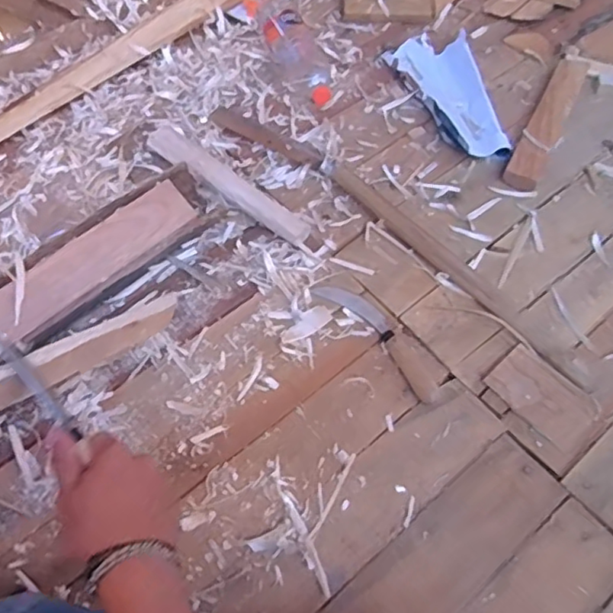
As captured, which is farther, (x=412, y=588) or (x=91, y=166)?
(x=91, y=166)

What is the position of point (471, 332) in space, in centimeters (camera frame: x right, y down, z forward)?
(20.1, 3.2, 73.5)

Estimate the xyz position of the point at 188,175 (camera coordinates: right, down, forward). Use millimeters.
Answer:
(-155, -172, 796)

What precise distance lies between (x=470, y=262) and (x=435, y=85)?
332mm

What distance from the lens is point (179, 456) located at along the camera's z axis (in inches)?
25.50

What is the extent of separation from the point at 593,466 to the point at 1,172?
82.4cm

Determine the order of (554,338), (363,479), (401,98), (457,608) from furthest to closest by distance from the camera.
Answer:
(401,98) > (554,338) > (363,479) > (457,608)

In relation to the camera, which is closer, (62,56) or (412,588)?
(412,588)

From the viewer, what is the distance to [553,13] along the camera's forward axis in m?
1.032

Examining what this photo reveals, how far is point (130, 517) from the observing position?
1.412ft

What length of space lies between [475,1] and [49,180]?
2.540ft

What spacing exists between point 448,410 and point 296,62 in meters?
0.587

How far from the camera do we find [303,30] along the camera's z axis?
93.2cm

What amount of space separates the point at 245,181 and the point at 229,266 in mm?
136

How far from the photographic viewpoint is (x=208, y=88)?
0.927m

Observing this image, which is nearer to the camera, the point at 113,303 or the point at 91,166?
the point at 113,303

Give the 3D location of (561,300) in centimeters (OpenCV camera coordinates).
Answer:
(32.6, -0.8, 77.2)

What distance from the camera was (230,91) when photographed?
36.54 inches

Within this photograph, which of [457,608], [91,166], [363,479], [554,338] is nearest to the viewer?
[457,608]

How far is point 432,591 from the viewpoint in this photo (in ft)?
1.928

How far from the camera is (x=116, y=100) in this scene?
89.3cm

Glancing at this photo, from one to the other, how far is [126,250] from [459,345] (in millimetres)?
414

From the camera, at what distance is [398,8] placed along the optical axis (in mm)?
1010
